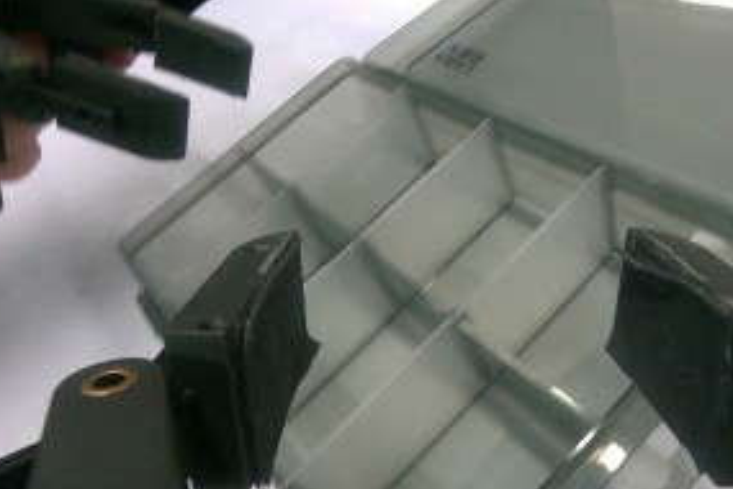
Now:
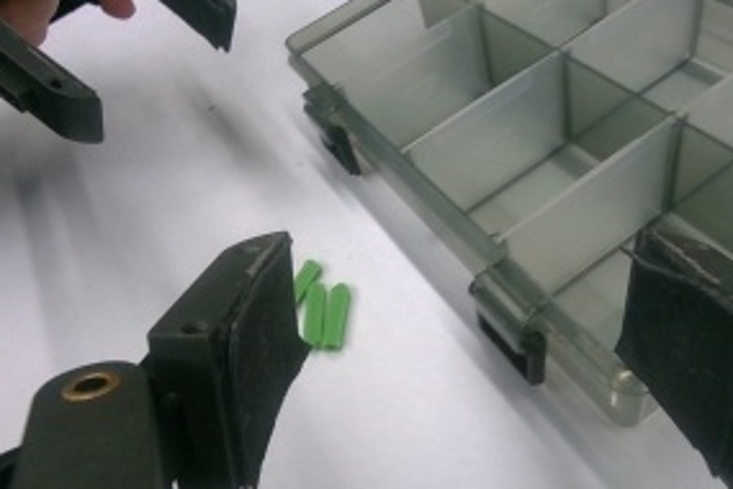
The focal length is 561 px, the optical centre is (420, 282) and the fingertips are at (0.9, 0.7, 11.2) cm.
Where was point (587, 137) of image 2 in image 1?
[416, 305]
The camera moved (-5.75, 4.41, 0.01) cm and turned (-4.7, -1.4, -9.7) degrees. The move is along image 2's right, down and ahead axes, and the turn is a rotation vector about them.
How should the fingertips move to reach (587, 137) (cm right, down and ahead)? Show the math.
In image 1: (416, 305)
Lens distortion: small
Without the rotation = (416, 305) rotated by (4.7, 1.4, 9.7) degrees = (430, 259)
Parallax in x = 430 - 587 = -157 px
Pixels from centre = 430 - 420 = 10 px
Depth = (focal length × move right - pixels from centre × move ahead) / parallax = (561 × (-5.75) - 10 × 0.01) / (-157) = (-3225.75 - 0.1) / (-157) = -3225.85 / (-157) = 20.5 cm
Right of the camera = (x - centre x) × depth / focal length = (587 - 420) × 20.5 / 561 = 6.1 cm
Down from the camera = (y - centre y) × depth / focal length = (137 - 282) × 20.5 / 561 = -5.3 cm
Offset = (right, down, depth) - fingertips = (6.1, -5.3, 20.5) - (0.9, 0.7, 11.2) = (5.2, -6.0, 9.3) cm
Between the fingers? no
